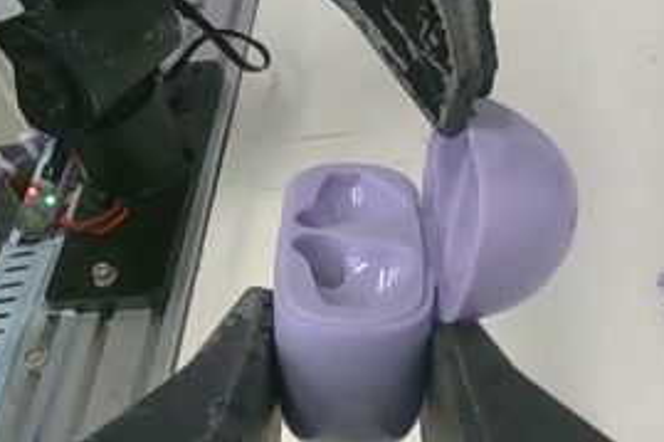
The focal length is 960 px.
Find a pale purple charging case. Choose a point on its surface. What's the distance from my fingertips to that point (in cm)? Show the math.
Where the fingertips would meet: at (354, 308), depth ≈ 14.9 cm
Pale purple charging case: at (378, 255), depth ≈ 12.6 cm
Ahead = object depth - fingertip depth = 12.6 - 14.9 = -2.3 cm
Right of the fingertips ≈ 0.3 cm
Down from the fingertips ≈ -1.0 cm
Distance = sqrt(ahead^2 + right^2 + down^2) = sqrt((-2.3)^2 + 0.3^2 + (-1.0)^2) = 2.5 cm
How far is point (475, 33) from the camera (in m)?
0.119
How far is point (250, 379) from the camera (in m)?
0.107
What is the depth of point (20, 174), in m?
0.618
